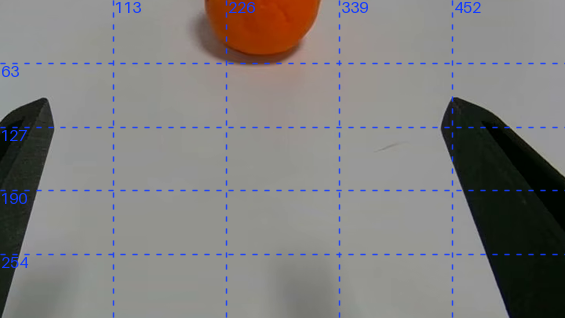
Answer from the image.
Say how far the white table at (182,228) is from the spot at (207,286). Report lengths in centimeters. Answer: 3.2
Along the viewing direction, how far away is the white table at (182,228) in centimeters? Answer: 23.1
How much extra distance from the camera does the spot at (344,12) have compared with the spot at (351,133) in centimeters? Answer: 9.9
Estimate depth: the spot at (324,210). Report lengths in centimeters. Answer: 24.8
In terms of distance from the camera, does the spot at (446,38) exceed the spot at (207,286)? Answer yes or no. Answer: yes
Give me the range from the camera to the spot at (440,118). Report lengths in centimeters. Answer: 30.5
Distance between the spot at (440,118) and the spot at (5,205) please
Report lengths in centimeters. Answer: 26.0
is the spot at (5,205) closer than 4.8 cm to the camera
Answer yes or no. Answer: no
